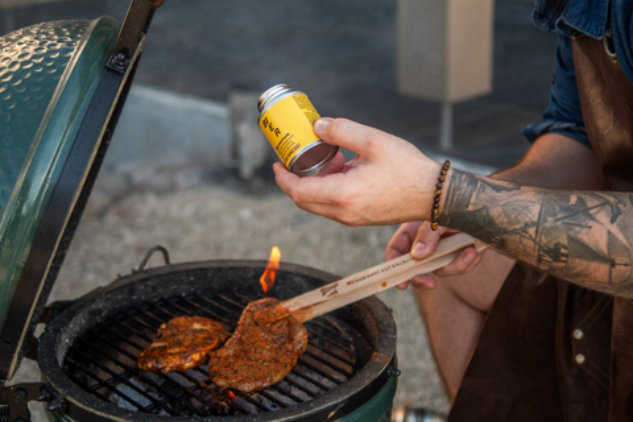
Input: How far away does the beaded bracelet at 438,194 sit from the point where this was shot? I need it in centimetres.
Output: ~97.9 cm
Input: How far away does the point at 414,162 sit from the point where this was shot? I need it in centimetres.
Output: ~96.8 cm
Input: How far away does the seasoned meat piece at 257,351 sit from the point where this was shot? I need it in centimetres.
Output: ~106.2 cm
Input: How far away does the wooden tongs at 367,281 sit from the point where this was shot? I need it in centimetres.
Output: ~107.3 cm
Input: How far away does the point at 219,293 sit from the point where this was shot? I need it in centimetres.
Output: ~122.5 cm
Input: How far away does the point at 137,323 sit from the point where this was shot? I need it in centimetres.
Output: ~116.2 cm
